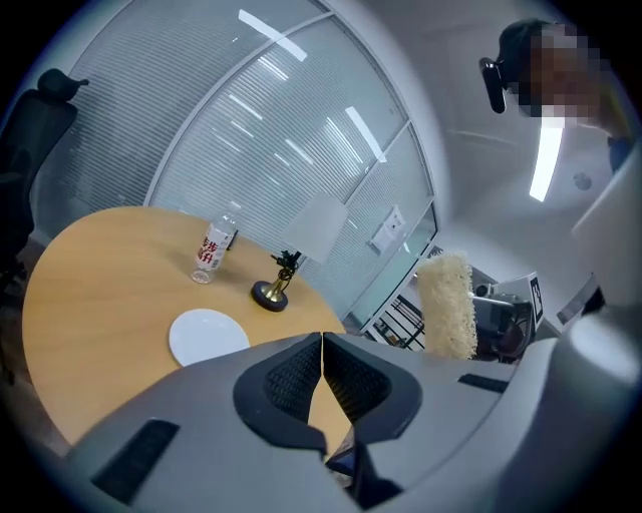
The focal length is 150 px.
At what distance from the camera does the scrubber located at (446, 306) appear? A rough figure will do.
0.10 m
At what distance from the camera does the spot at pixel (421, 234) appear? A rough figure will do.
2.09 m
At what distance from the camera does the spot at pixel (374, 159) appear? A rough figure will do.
1.07 m
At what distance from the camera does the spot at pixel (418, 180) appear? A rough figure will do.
1.43 m
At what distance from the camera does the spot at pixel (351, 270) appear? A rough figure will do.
1.55 m
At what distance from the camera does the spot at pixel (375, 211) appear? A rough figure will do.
1.33 m
